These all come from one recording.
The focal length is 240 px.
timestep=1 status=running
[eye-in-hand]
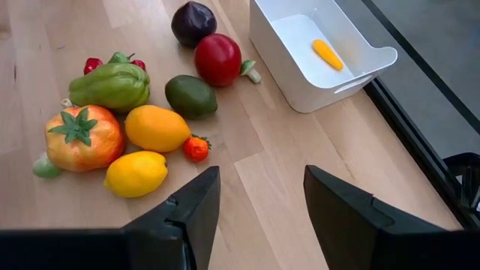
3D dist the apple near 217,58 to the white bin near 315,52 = 17.9 cm
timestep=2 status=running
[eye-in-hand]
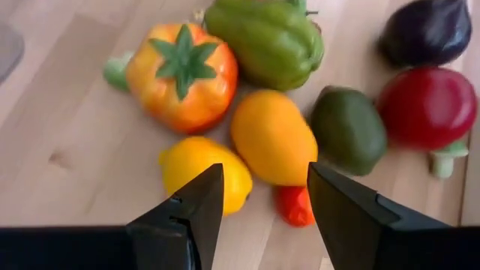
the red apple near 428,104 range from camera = 18.4 cm
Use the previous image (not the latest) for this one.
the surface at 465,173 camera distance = 32.1 cm
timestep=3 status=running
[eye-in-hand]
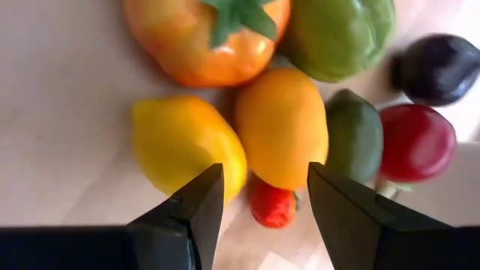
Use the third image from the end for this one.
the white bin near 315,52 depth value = 40.8 cm
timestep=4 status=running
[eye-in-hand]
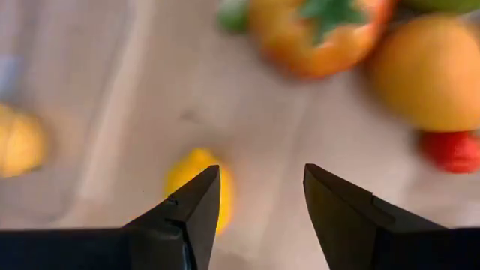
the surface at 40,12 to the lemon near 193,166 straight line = 19.3 cm
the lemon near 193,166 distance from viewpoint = 19.6 cm
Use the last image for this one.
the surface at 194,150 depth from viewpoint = 21.0 cm
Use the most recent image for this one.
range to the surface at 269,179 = 20.5 cm
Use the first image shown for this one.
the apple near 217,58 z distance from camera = 32.7 cm
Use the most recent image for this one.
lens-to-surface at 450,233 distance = 4.0 cm
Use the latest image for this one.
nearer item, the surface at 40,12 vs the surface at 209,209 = the surface at 209,209
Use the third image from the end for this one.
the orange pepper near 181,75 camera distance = 15.8 cm
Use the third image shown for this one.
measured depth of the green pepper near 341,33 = 12.5 cm
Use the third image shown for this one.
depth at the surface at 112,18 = 13.4 cm
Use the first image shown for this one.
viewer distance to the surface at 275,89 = 37.9 cm
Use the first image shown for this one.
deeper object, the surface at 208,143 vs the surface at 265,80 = the surface at 265,80
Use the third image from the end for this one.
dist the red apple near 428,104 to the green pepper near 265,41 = 13.3 cm
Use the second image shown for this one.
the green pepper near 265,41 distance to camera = 16.7 cm
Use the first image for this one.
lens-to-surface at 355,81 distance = 31.4 cm
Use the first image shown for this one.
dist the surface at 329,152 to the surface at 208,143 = 17.0 cm
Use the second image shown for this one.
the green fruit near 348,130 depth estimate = 18.2 cm
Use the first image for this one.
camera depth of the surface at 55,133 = 25.8 cm
